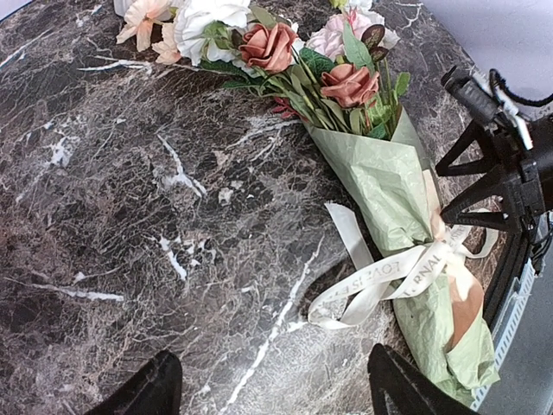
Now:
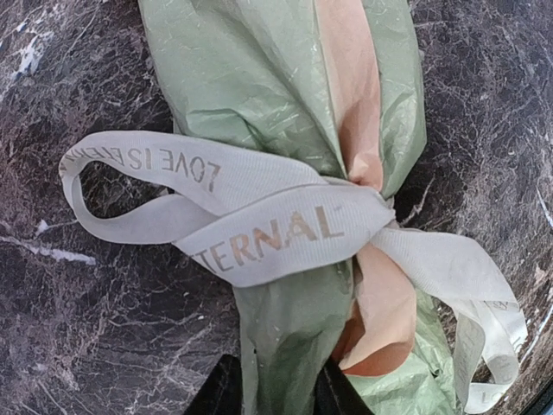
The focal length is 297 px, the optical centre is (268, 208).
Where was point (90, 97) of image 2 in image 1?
[115, 191]
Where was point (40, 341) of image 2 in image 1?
[70, 365]
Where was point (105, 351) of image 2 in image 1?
[128, 362]
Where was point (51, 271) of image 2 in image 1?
[86, 308]
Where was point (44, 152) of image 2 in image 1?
[81, 225]
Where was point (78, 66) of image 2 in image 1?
[103, 168]
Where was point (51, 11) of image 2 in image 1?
[75, 120]
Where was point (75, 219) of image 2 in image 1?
[108, 271]
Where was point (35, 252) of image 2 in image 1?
[72, 295]
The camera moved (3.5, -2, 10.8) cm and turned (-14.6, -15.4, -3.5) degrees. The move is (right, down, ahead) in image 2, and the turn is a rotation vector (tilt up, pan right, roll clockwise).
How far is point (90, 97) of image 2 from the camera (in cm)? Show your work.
Same point in image 1: (115, 191)
Lens distortion: too large to triangulate
Depth by eye ≈ 13.4 cm
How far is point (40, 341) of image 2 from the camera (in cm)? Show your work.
Same point in image 1: (70, 365)
Lens distortion: too large to triangulate
Depth by eye ≈ 13.7 cm
